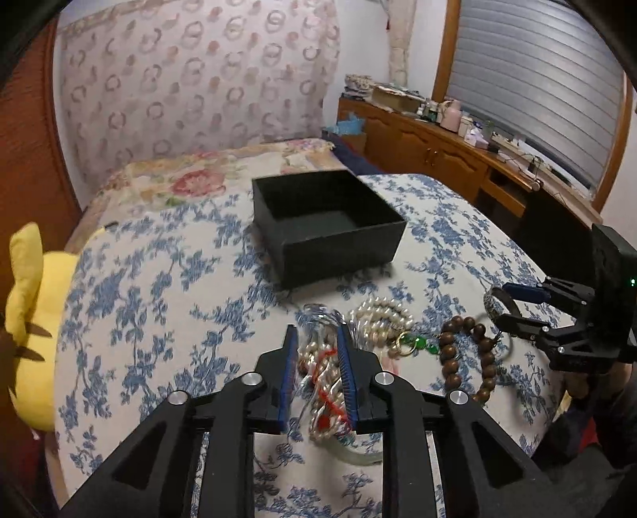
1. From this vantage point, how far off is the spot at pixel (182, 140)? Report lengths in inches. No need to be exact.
60 in
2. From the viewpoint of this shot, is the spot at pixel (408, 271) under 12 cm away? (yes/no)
no
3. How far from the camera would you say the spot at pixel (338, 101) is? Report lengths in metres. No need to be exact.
1.92 m
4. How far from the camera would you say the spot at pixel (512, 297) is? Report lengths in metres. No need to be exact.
0.21 m
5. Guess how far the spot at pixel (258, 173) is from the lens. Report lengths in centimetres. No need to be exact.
102 cm
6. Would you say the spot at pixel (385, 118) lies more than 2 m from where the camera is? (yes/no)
no
